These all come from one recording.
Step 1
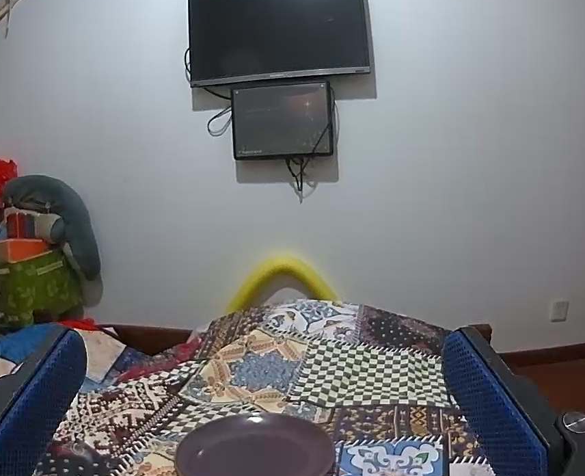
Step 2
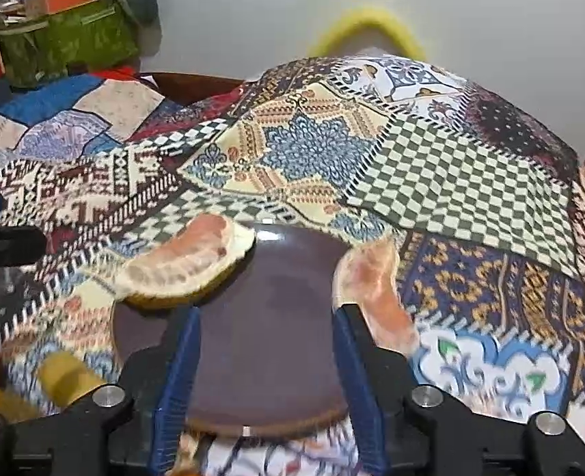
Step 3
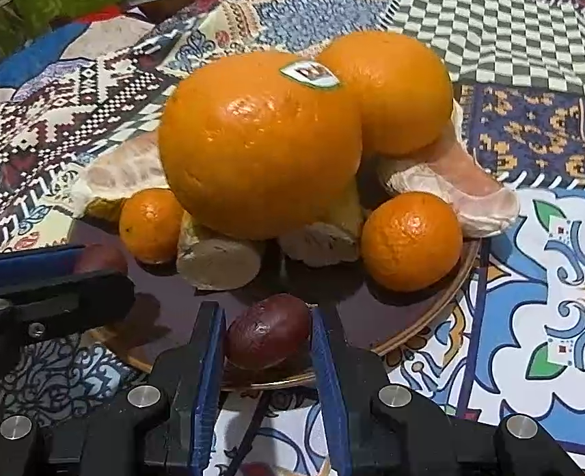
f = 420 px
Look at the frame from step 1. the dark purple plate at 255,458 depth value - 0.48 metres
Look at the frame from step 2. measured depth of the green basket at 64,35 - 1.24 metres
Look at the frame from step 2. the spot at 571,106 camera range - 1.18 metres
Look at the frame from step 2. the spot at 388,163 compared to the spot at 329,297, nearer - The spot at 329,297
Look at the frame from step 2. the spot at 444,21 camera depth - 1.19 metres
